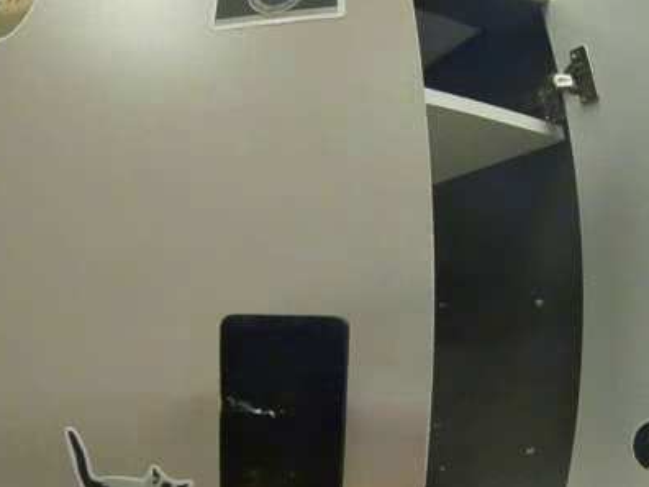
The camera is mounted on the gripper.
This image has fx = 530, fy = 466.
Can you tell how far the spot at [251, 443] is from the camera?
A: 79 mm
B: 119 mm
B
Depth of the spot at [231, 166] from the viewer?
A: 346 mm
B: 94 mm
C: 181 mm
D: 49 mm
C
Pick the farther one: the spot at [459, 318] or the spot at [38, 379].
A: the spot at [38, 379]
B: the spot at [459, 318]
B
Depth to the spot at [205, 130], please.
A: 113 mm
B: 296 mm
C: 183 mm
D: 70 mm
C
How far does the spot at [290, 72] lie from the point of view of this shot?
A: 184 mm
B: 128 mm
A
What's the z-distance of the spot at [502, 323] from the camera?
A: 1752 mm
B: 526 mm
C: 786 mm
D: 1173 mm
B
